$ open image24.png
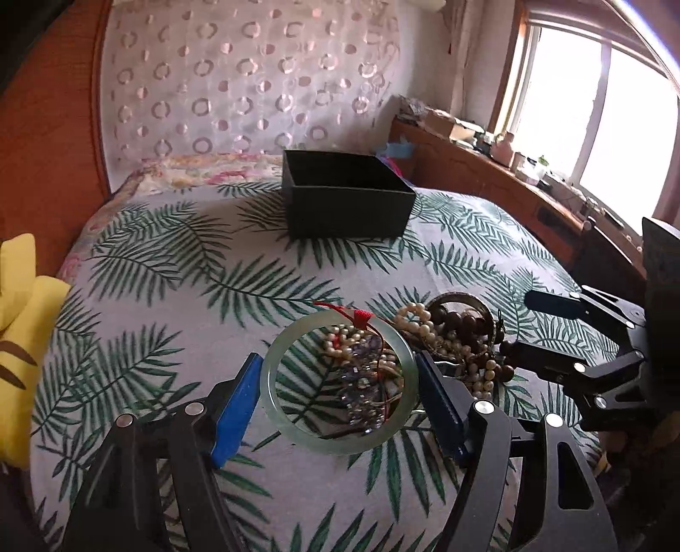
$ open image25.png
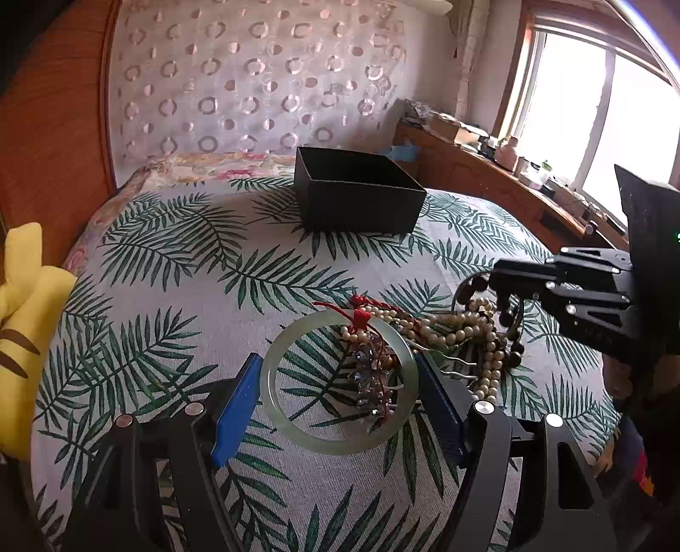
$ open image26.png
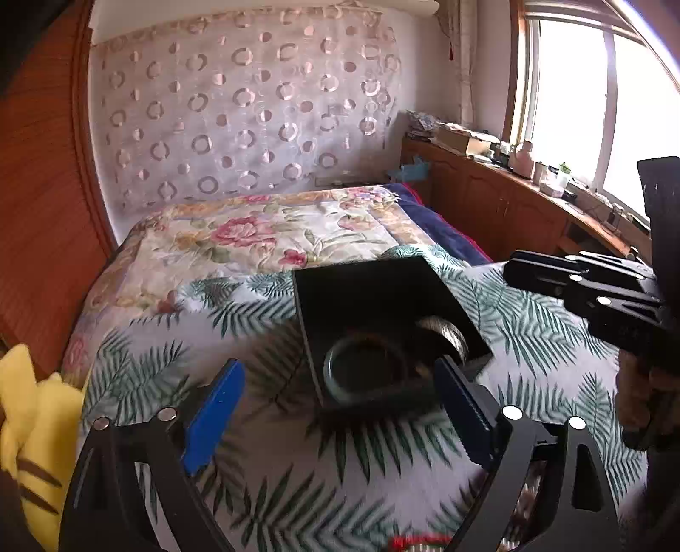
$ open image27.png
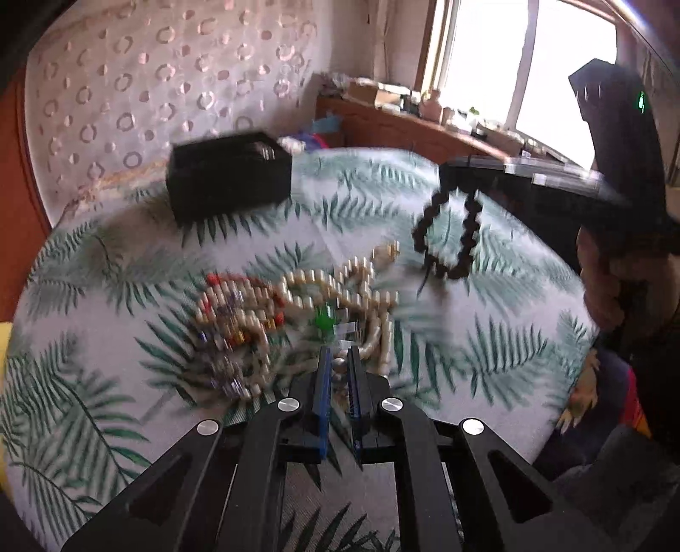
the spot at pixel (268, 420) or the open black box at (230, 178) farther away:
open black box at (230, 178)
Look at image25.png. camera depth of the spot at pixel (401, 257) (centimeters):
25.7
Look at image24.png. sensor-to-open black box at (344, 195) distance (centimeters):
23.0
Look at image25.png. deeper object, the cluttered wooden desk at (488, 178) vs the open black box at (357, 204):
cluttered wooden desk
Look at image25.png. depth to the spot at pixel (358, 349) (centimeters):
16.2
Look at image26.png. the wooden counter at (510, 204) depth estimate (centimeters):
116.9
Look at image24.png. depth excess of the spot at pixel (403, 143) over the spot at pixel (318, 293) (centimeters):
162.5
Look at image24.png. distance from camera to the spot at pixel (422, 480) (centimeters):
11.5
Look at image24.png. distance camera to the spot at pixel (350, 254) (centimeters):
25.0
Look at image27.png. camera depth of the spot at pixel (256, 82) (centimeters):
147.7
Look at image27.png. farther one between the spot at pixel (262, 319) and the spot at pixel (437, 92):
spot at pixel (437, 92)
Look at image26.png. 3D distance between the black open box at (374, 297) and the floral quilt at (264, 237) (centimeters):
76.9
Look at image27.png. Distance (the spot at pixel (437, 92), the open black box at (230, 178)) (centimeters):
170.3
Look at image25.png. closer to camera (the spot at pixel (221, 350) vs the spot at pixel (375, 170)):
spot at pixel (221, 350)
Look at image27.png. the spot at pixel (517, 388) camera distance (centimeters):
14.8
